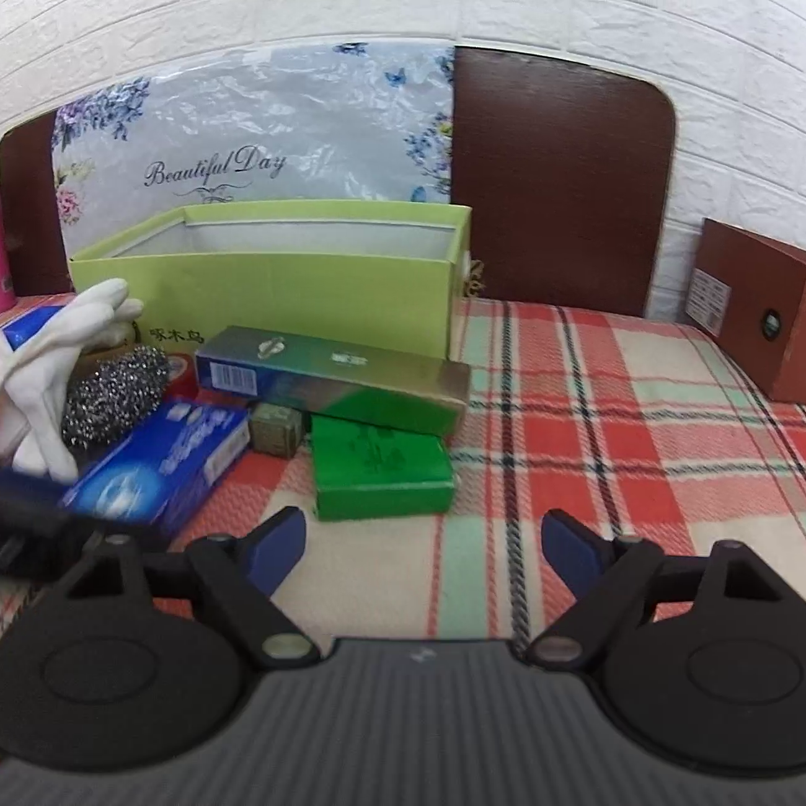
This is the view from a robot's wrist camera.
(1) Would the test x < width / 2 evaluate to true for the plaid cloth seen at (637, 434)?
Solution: No.
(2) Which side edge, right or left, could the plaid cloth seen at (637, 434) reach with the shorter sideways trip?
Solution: Right.
